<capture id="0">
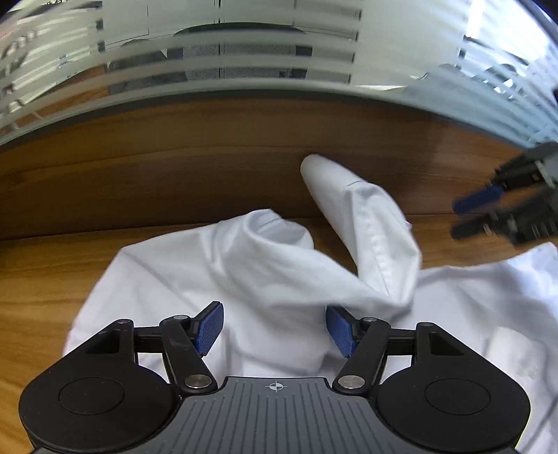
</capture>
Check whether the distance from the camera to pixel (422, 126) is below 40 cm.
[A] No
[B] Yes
[B] Yes
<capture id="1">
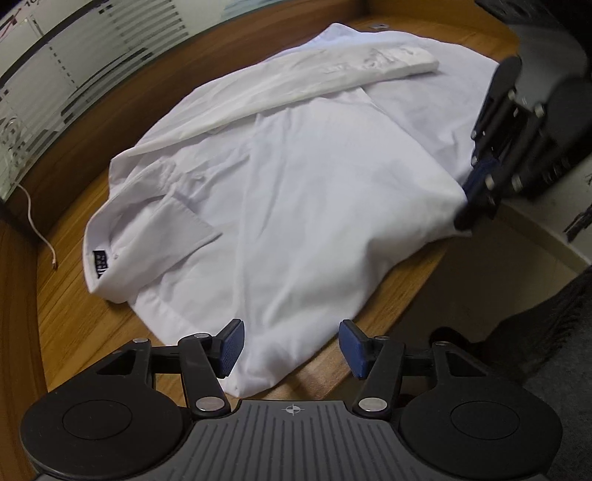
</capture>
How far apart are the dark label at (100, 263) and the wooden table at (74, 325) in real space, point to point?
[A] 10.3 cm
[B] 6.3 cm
[A] 10.3 cm
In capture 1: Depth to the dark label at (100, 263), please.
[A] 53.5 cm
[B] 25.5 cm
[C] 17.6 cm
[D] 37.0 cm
[B] 25.5 cm
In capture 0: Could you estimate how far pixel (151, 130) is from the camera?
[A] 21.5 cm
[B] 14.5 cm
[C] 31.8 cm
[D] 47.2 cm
[A] 21.5 cm
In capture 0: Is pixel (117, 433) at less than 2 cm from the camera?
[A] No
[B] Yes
[A] No
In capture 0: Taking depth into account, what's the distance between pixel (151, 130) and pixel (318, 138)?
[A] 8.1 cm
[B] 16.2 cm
[B] 16.2 cm
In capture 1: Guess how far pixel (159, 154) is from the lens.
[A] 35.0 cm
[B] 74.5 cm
[A] 35.0 cm
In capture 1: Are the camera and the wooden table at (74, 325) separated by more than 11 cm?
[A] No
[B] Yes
[B] Yes
